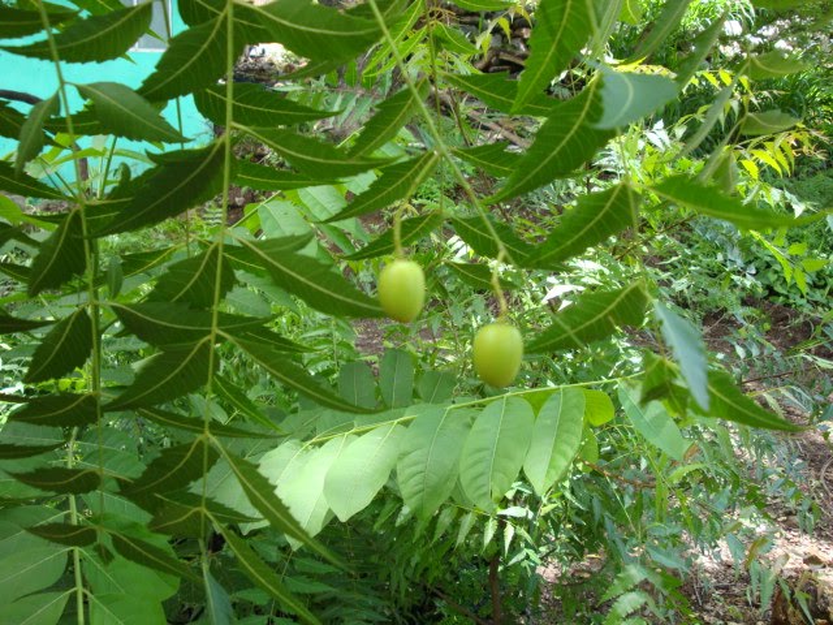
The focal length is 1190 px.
Q: Can you measure the oval green fruit @ (402, 289) to the dark green mature leaf @ (721, 205)?
A. 0.026 m
B. 0.099 m
C. 0.051 m
D. 0.193 m
A: B
Q: What gripper opening do I need for the oval green fruit @ (402, 289)? (Unit: m)
A: 0.014 m.
